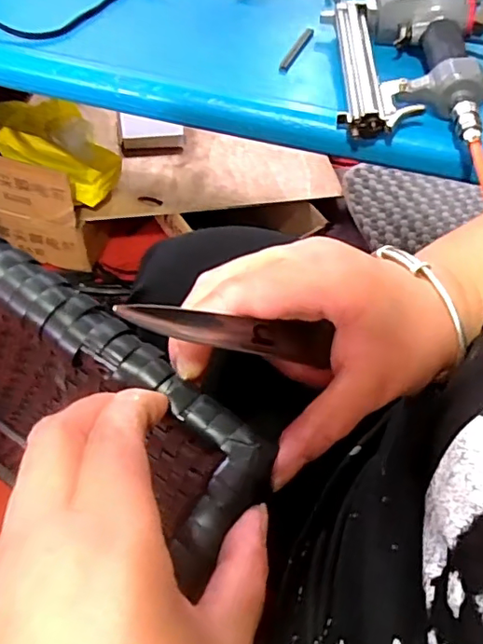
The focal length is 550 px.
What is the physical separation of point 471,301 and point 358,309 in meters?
0.06

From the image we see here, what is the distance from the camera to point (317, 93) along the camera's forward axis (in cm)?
57.3

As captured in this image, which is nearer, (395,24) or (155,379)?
(155,379)

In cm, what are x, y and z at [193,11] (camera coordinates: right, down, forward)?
(-6.0, -38.8, 67.2)

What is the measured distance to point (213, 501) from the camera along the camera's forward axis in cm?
20.6

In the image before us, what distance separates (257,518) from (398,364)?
8.5 cm

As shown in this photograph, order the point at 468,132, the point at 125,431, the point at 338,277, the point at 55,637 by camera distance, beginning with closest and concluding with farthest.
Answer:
1. the point at 55,637
2. the point at 125,431
3. the point at 338,277
4. the point at 468,132

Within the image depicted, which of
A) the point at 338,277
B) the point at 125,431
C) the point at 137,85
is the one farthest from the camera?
the point at 137,85

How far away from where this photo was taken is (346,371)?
0.23 metres

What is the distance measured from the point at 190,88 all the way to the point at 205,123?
0.04 m

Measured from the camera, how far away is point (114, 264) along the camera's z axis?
1.06 meters

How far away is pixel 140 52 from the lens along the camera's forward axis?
59.7 cm

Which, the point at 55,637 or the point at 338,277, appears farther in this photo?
the point at 338,277

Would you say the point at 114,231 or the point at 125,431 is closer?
the point at 125,431

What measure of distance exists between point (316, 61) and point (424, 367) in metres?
0.50

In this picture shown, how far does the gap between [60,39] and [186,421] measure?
1.805 ft

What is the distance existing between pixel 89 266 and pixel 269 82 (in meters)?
0.56

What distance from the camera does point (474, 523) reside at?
0.17 meters

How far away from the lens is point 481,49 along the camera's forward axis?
66.2 cm

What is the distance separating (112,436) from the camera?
173 mm

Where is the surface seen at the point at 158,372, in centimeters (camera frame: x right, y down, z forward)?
(-3.4, 2.1, 22.5)

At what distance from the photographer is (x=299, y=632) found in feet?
1.15

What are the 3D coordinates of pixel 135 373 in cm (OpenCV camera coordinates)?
(-4.3, 2.1, 22.4)
